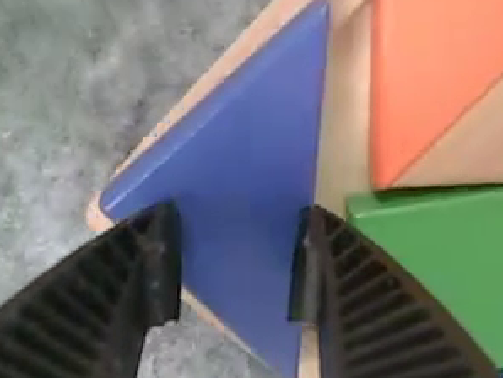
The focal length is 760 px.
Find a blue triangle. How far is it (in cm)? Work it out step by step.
Location: (243, 162)
Endpoints: (123, 171), (315, 190)
Size in the image = sqrt((315 - 123)^2 + (190 - 171)^2) = 193 px
Actual size ≈ 3.3 cm
Depth = focal length * actual size / size in the image = 760 * 3.3 / 193 = 13.0 cm
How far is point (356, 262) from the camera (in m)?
0.114
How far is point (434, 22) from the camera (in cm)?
12.4
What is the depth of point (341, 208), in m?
0.137
